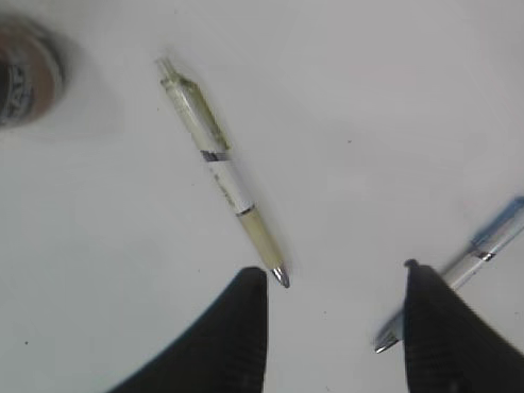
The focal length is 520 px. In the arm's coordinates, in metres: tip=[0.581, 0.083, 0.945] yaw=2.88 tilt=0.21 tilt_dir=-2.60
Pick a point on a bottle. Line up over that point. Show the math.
Bottle: at (23, 58)
Where the gripper would land: (287, 150)
Error right in the picture: about -0.114 m
Error up in the picture: about 0.052 m
Picture right, in the arm's axes = (cos(yaw), sin(yaw)) = (cos(2.88), sin(2.88)) = (-0.966, 0.259)
Picture up, in the arm's axes = (-sin(yaw), cos(yaw)) = (-0.259, -0.966)
Move = error right * picture right + error up * picture up = -0.114 * (-0.966, 0.259) + 0.052 * (-0.259, -0.966) = (0.097, -0.080) m
Target = tip + move = (0.581, 0.083) + (0.097, -0.080) = (0.678, 0.003) m
Distance to move = sqrt(0.097^2 + (-0.080)^2) = 0.126 m
Already lined up (within 0.02 m)? 0.126 >= 0.02, so no
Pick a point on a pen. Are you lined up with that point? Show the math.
Pen: at (189, 101)
Where the gripper would land: (287, 150)
Error right in the picture: about -0.052 m
Error up in the picture: about 0.029 m
Picture right, in the arm's axes = (cos(yaw), sin(yaw)) = (cos(2.88), sin(2.88)) = (-0.966, 0.259)
Picture up, in the arm's axes = (-sin(yaw), cos(yaw)) = (-0.259, -0.966)
Move = error right * picture right + error up * picture up = -0.052 * (-0.966, 0.259) + 0.029 * (-0.259, -0.966) = (0.043, -0.041) m
Target = tip + move = (0.581, 0.083) + (0.043, -0.041) = (0.624, 0.042) m
Distance to move = sqrt(0.043^2 + (-0.041)^2) = 0.059 m
Lined up (within 0.02 m)? 0.059 >= 0.02, so no
